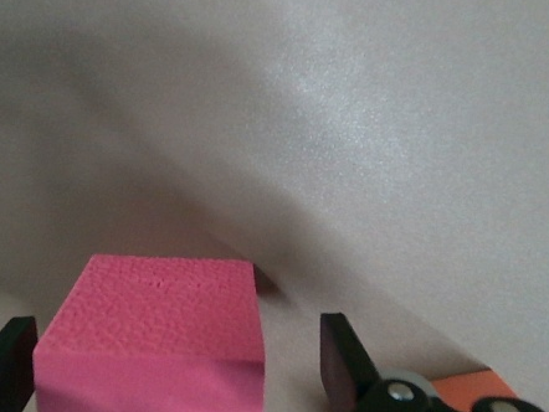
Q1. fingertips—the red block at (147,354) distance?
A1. approx 1.8 in

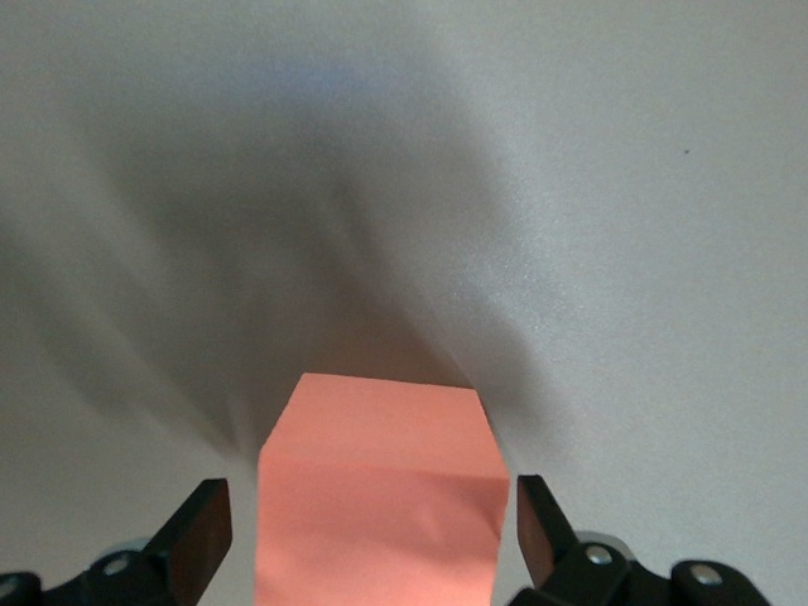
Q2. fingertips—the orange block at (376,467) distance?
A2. approx 2.1 in

